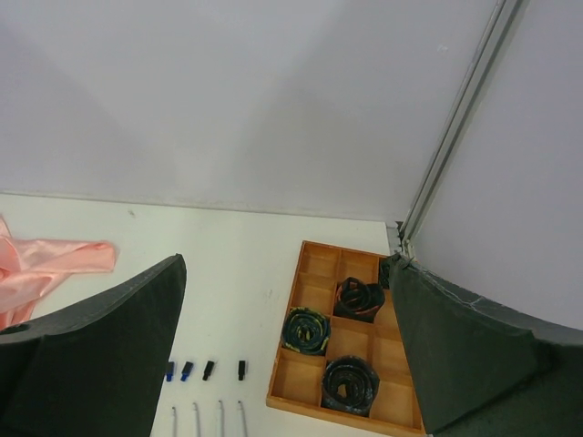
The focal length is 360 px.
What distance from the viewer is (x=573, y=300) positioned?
392 mm

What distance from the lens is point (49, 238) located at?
0.84 meters

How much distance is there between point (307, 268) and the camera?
0.81m

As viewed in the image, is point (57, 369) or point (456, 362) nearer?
point (57, 369)

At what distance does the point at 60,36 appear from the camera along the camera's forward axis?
2.061ft

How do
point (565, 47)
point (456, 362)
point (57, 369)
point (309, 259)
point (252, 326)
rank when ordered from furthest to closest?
1. point (309, 259)
2. point (252, 326)
3. point (565, 47)
4. point (456, 362)
5. point (57, 369)

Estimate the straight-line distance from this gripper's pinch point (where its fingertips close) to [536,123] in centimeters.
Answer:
48.9

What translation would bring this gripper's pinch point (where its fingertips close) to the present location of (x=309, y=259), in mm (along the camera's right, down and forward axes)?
(43, 74, 673)

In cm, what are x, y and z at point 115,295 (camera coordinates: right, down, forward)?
(-4.9, 2.1, 9.8)

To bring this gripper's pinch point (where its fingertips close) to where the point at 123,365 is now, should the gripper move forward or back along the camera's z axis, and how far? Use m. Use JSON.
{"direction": "back", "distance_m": 0.057}

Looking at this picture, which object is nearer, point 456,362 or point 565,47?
point 456,362

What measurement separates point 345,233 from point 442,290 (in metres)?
0.80

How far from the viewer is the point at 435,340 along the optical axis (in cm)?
10.1

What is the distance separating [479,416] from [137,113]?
795 millimetres

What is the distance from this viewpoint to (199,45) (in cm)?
62.8

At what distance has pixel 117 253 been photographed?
0.82 m

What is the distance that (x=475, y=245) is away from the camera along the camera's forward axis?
609mm

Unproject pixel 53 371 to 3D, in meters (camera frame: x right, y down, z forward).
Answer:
(-0.044, 0.028, 0.066)

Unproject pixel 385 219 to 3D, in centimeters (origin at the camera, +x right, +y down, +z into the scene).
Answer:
(24.6, 0.1, 92.6)

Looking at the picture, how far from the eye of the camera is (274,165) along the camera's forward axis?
0.82 meters

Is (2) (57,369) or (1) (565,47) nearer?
(2) (57,369)

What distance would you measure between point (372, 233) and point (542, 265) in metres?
0.47

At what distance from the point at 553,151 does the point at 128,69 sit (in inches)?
27.64

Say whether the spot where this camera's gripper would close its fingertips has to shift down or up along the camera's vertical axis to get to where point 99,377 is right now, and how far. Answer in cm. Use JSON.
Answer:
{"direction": "down", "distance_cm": 2.0}

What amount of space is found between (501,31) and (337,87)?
0.28m

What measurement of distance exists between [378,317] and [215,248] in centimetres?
39.8

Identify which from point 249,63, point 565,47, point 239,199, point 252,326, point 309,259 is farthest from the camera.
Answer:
point 239,199
